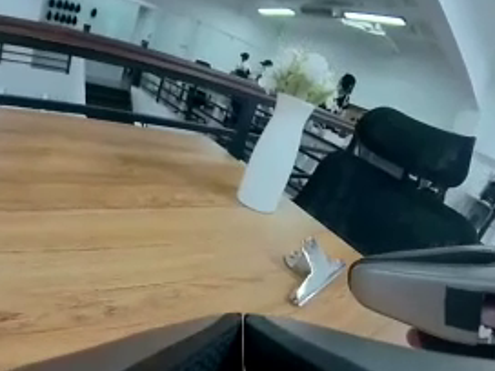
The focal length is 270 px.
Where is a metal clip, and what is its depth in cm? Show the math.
Location: (306, 260)
Edges: (294, 253), (323, 288)
Apparent span = sqrt((323 - 294)^2 + (288 - 253)^2) = 45 px
True span: about 6.8 cm
Depth = focal length * true span / apparent span = 270 * 6.8 / 45 = 40.8 cm
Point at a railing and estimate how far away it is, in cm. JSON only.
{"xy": [51, 48], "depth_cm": 66.2}
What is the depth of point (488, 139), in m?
3.59
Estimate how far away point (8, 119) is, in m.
0.52
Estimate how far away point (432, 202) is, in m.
0.65
